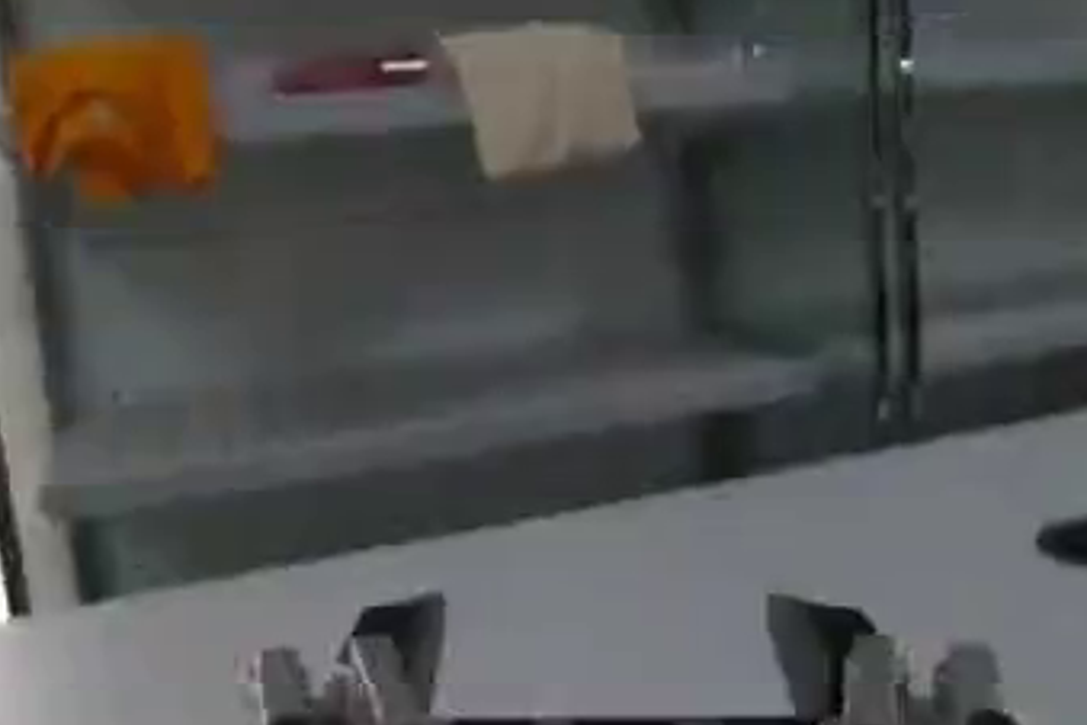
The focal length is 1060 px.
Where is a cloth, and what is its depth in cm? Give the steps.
Position in the image: (537, 72)
Opposite edges: (468, 109), (626, 79)
Span in the image = √((626 − 468)² + (109 − 79)²) = 161 px
Actual span ≈ 18.6 cm
Distance = focal length × actual span / span in the image = 1060 × 18.6 / 161 = 122.5 cm
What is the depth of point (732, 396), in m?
1.285
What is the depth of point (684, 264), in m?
1.648
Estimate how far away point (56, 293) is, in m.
1.369
